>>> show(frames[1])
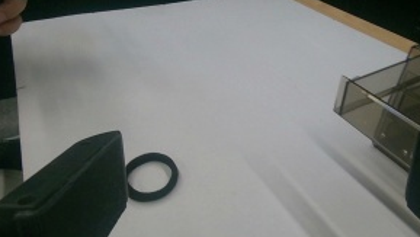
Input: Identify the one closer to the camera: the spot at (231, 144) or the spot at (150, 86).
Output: The spot at (231, 144)
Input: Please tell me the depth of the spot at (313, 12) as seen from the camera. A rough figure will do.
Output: Roughly 564mm
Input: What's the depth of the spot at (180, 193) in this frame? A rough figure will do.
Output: Roughly 250mm
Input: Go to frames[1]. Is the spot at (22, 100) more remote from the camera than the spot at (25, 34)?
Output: No
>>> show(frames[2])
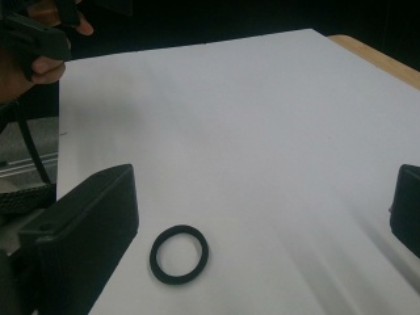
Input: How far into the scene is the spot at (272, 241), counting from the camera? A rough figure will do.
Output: Roughly 232mm
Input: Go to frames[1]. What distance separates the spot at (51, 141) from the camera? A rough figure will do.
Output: Roughly 300mm
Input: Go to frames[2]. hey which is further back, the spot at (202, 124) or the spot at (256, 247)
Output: The spot at (202, 124)
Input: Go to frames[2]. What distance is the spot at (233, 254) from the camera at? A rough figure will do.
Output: Roughly 226mm
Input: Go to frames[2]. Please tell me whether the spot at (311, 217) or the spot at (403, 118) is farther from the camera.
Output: The spot at (403, 118)
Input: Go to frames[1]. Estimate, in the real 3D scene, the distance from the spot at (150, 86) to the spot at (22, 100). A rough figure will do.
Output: Roughly 135mm
